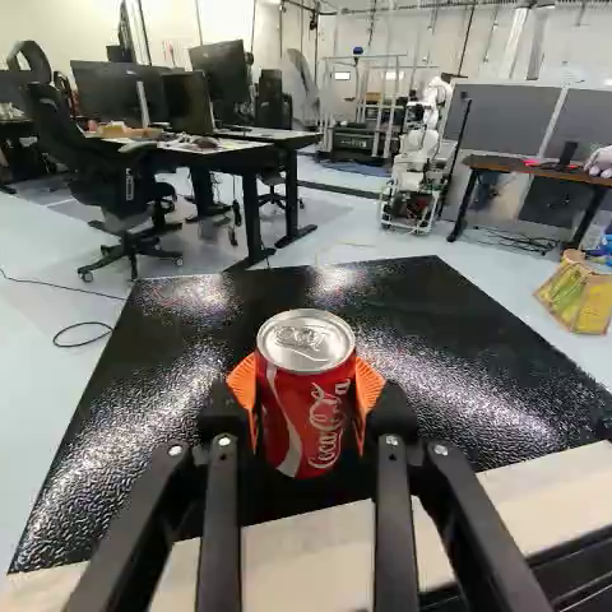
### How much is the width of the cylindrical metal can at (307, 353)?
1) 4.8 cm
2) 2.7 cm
1

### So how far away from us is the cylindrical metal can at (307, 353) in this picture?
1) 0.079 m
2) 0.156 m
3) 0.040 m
2

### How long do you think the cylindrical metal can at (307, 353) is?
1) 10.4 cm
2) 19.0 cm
1

